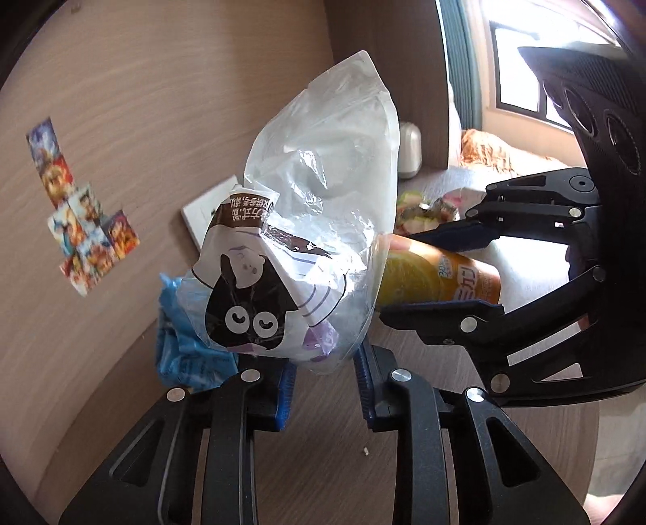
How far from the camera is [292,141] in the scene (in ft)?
0.284

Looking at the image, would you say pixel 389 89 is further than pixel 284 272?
Yes

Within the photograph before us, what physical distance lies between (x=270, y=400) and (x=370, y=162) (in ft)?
0.309

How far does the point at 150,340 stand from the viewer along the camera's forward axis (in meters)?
0.207

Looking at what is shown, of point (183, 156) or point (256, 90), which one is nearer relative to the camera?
point (183, 156)

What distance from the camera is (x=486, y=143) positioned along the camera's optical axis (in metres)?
1.347

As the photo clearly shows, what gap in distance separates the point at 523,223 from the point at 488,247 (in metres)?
0.183

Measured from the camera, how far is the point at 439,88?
328 millimetres

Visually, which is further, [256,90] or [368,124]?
[256,90]

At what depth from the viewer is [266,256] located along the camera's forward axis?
0.220 ft

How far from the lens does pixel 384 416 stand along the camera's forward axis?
66 millimetres

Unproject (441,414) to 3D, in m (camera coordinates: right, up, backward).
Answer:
(0.038, -0.047, -0.064)

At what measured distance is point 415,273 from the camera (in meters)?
0.108

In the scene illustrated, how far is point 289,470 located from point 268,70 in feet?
1.423

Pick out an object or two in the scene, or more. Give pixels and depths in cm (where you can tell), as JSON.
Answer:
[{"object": "blue snack wrapper", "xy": [182, 347]}, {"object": "wooden table", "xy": [331, 465], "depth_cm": 11.9}]

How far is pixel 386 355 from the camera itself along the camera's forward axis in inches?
3.66

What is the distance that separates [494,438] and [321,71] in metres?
0.519

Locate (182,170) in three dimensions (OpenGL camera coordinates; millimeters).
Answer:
(-149, 106, -218)
